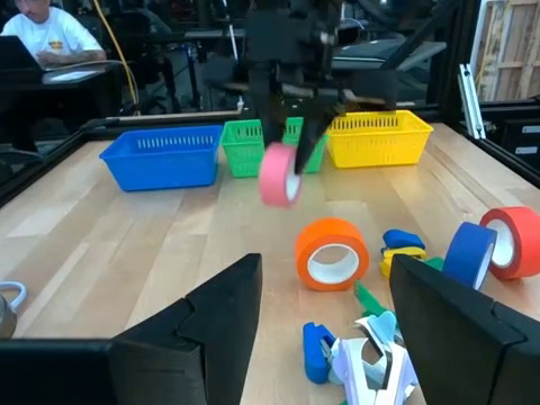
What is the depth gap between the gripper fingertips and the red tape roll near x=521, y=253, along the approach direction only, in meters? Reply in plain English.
In the gripper's forward direction, the gap from the tips to the red tape roll near x=521, y=253 measures 0.166 m.
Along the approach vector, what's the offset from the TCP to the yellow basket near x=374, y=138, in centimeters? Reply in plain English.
Counting only the direction the gripper points, the yellow basket near x=374, y=138 is ahead of the jaw tips by 42.3 cm.
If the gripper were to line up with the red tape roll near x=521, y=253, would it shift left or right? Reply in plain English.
To grasp the red tape roll near x=521, y=253, the jaws have to slide right.
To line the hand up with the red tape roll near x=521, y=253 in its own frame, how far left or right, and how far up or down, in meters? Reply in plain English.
The in-plane displacement from the gripper axis to the red tape roll near x=521, y=253 amounts to 0.175 m to the right and 0.080 m down.
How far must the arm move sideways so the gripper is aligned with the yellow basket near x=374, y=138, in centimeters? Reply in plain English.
Measured left/right from the fingertips, the yellow basket near x=374, y=138 sits 10.6 cm to the right.
